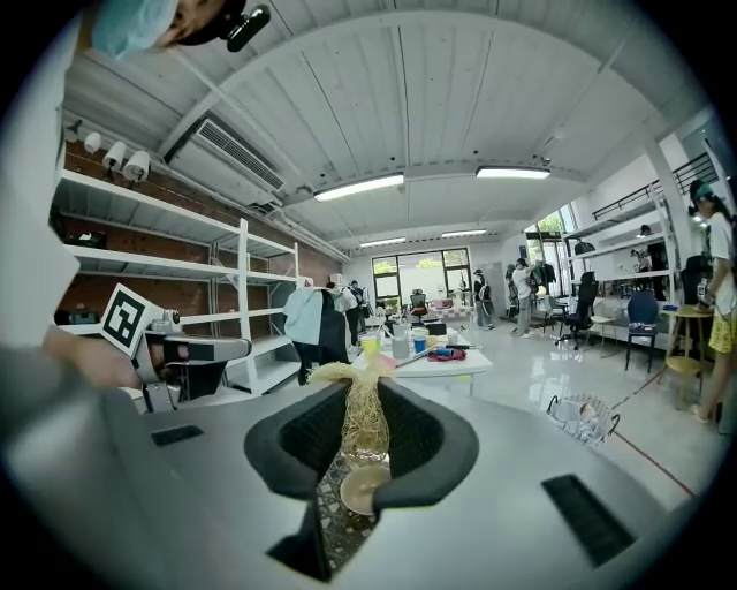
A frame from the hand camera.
Q1. Find the distance between the spot at pixel column 457, row 227 and the camera.
A1. 417 cm

Q2. What's the depth of the spot at pixel column 507, row 362 in this frame?
A2. 195 cm

Q3. The spot at pixel column 321, row 167 is how far from the camera?
A3. 208 cm

